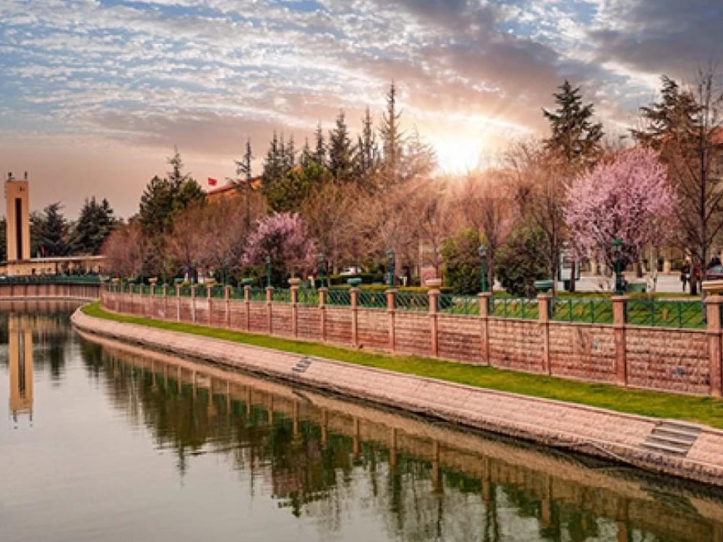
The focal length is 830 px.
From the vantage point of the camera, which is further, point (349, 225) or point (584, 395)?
point (349, 225)

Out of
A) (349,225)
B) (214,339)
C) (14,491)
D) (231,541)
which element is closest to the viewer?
(231,541)

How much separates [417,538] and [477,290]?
86.1 feet

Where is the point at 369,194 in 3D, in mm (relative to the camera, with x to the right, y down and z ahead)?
(667, -6148, 66935)

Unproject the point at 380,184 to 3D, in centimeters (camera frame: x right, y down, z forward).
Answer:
(147, -663, 6355)

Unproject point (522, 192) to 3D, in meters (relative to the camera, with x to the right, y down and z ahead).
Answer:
(9.34, -4.53, 47.91)

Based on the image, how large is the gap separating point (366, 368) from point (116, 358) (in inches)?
896

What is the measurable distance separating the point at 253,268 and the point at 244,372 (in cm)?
2507

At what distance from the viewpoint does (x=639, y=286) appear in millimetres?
35589

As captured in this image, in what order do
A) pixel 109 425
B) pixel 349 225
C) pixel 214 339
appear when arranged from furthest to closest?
1. pixel 349 225
2. pixel 214 339
3. pixel 109 425

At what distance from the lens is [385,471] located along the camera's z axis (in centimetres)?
2207

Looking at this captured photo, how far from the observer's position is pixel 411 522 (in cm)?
1808

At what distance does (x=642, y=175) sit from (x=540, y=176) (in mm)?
8797

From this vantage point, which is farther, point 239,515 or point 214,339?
point 214,339

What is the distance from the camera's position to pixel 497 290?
166ft

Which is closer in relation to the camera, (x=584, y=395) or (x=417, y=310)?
(x=584, y=395)

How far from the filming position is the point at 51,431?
2879 cm

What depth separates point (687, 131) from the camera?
4305cm

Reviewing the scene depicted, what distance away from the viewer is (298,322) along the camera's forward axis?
43.6 meters

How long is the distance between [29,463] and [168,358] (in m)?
24.9

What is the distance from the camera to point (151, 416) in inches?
1232

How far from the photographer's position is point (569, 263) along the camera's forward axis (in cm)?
5675

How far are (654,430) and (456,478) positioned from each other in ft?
16.4
